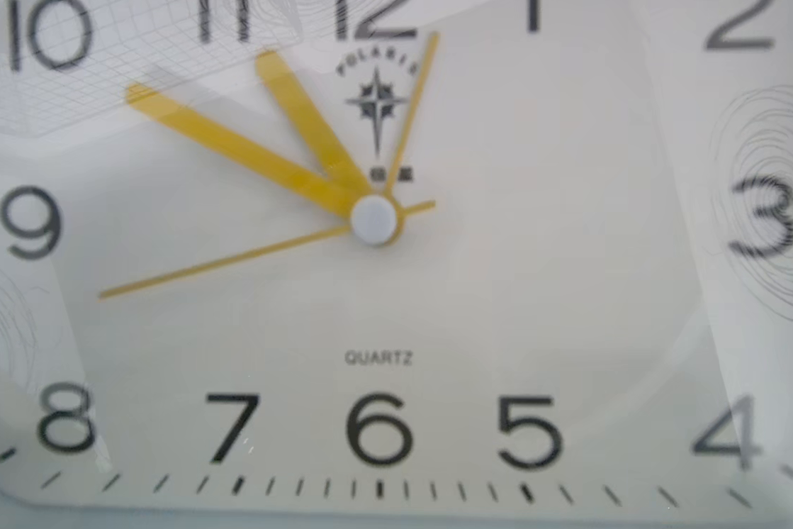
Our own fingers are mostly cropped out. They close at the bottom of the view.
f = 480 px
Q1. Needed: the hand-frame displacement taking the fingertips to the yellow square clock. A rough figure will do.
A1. 0 inches right, 3 inches up and 1 inch forward in the gripper frame.

